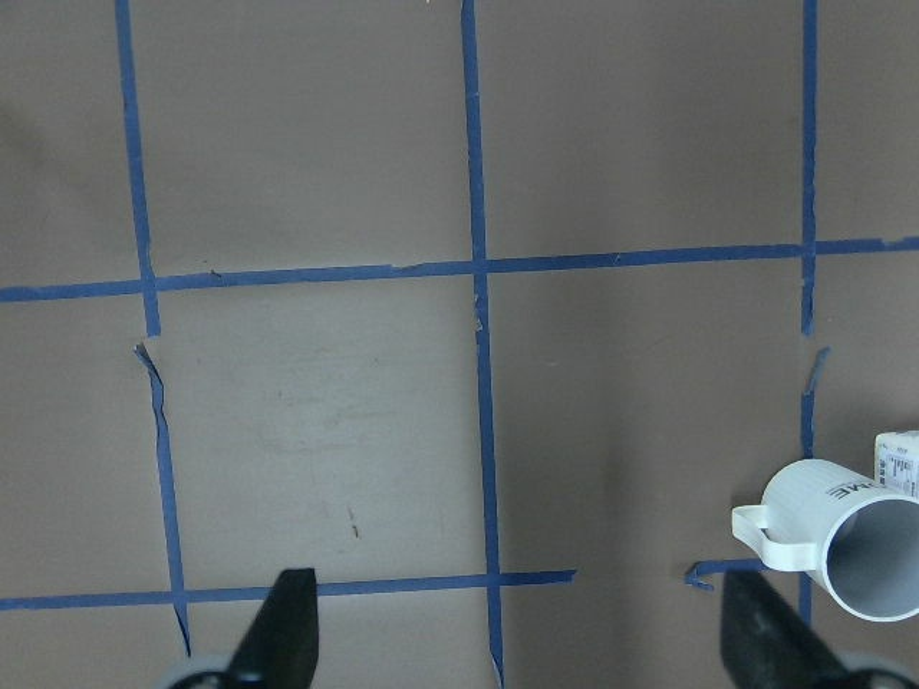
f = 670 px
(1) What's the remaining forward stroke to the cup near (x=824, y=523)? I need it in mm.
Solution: About 249mm
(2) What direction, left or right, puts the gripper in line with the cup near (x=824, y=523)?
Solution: Right
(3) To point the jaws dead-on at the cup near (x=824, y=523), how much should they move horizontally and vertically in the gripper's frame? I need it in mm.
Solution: Right 211mm and down 81mm
